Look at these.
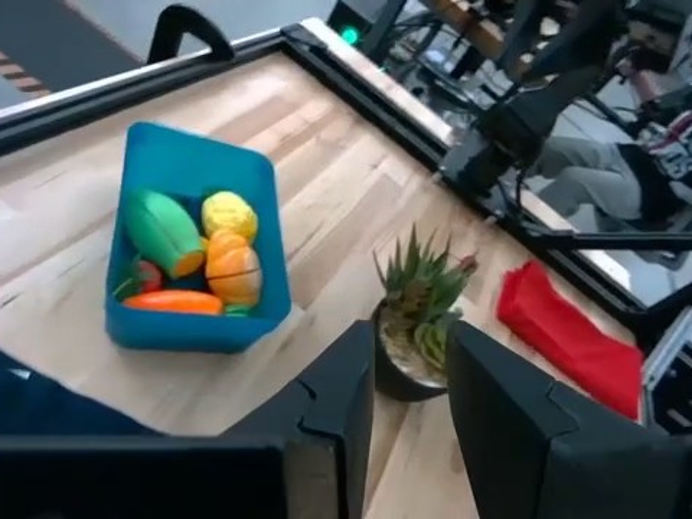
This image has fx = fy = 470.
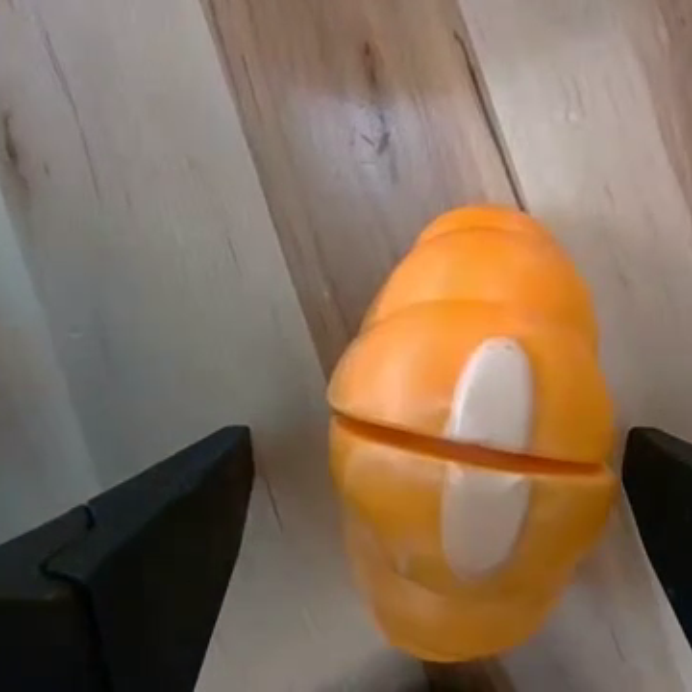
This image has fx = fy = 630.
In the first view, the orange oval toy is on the left.
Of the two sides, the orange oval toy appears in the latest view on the right.
